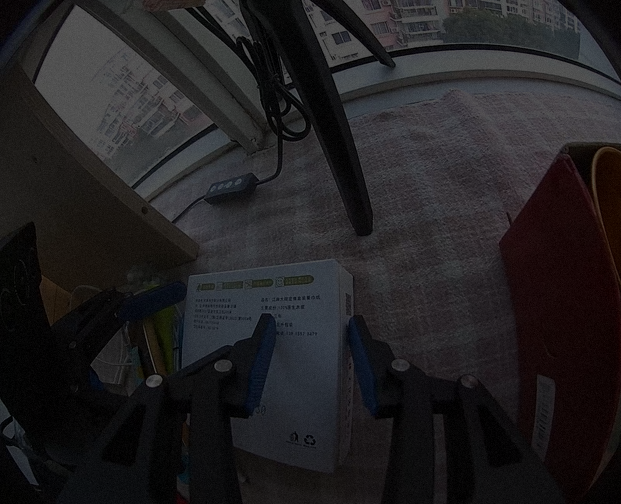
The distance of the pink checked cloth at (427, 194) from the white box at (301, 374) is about fourteen centimetres.
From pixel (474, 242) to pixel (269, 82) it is sixteen centimetres.
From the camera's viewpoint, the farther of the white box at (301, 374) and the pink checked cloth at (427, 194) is the pink checked cloth.
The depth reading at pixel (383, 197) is sixteen centimetres.
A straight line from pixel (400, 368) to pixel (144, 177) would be forty-three centimetres long.
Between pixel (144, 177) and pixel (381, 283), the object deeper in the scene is pixel (144, 177).
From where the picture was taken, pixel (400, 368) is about eight centimetres away.
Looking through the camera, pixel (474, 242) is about twelve centimetres away.
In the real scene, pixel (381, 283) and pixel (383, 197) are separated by six centimetres, point to point.
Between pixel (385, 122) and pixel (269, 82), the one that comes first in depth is pixel (269, 82).
